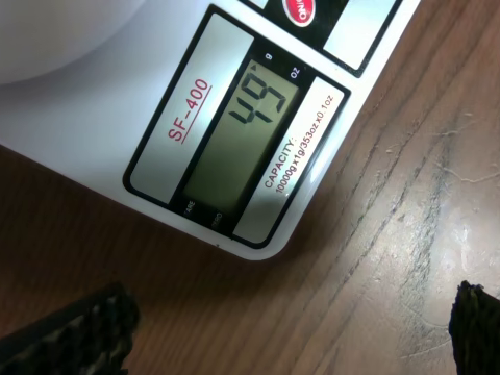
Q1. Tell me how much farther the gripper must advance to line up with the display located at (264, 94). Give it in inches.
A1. Approximately 2.1 in.

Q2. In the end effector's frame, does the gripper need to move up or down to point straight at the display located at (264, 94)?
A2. Up.

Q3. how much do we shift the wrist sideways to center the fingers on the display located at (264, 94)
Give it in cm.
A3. Left: 1.1 cm.

